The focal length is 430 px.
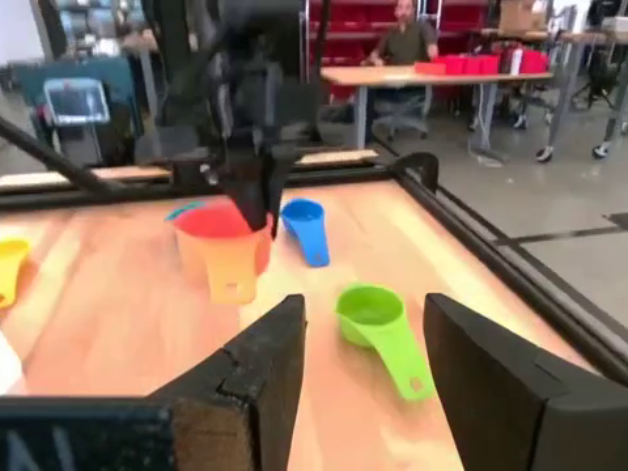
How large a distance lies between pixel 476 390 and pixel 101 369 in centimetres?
37.6

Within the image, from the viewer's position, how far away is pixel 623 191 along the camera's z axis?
2.83 meters

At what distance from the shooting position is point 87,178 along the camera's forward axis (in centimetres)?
66.9

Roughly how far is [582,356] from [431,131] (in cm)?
399.6

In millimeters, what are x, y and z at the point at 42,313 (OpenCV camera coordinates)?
(-282, 81, 443)

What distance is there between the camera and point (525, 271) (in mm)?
471

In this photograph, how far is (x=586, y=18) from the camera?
107.87 inches

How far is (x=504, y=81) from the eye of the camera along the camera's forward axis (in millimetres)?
3127

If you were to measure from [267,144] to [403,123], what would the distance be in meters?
3.54

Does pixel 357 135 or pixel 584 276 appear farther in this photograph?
pixel 357 135

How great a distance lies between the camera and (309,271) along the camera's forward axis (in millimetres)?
509

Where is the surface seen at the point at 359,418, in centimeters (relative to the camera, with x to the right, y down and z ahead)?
(3.5, 14.1, 32.5)

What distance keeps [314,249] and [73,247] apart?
1.049 ft

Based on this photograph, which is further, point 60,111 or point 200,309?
point 60,111

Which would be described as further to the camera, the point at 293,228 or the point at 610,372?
the point at 293,228

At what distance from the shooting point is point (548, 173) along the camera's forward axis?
10.300ft

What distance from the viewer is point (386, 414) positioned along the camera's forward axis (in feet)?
1.07

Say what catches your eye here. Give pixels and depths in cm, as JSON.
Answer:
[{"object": "cup", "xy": [223, 255], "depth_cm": 31.0}]
